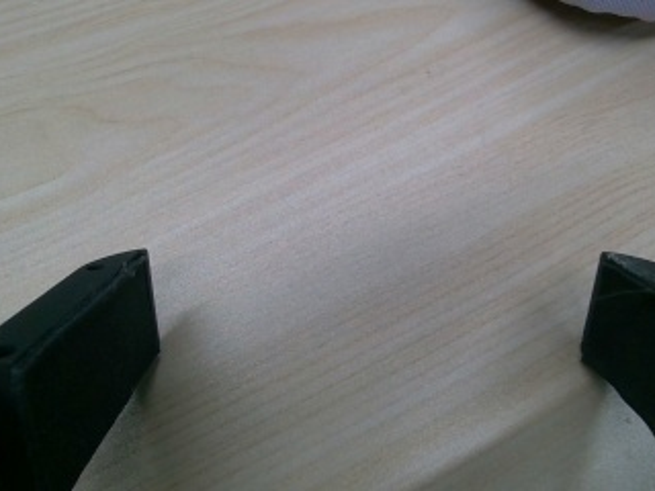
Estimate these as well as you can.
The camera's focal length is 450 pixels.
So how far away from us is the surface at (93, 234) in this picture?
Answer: ~11.7 centimetres.
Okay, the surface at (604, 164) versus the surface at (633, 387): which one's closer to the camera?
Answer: The surface at (633, 387).
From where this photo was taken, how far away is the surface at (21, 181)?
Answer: ~12.5 centimetres.
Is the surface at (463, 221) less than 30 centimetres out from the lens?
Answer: Yes.
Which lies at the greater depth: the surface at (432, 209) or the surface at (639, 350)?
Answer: The surface at (432, 209).
